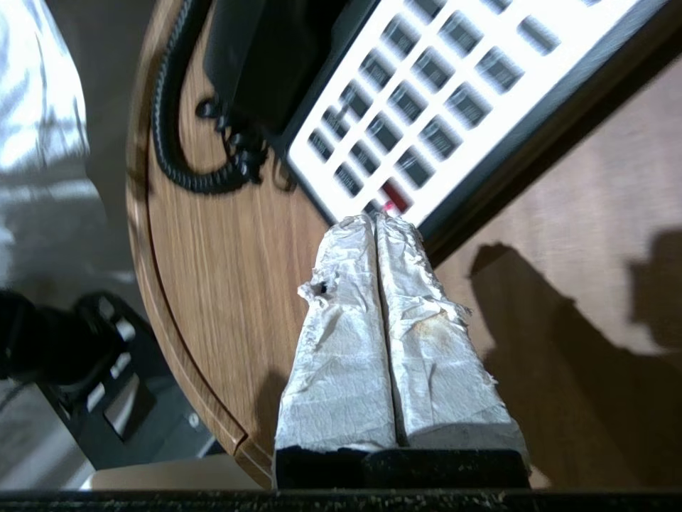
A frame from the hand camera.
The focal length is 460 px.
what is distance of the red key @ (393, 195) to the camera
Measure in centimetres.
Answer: It's roughly 18.8 cm from the lens.
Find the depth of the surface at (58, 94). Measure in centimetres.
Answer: The depth is 44.6 cm.
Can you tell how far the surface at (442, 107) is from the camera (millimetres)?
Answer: Depth: 169 mm.
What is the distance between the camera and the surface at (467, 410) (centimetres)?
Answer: The depth is 7.6 cm.
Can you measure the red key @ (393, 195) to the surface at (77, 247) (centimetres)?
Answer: Around 51.8 cm.
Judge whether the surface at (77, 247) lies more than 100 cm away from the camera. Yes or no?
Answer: no
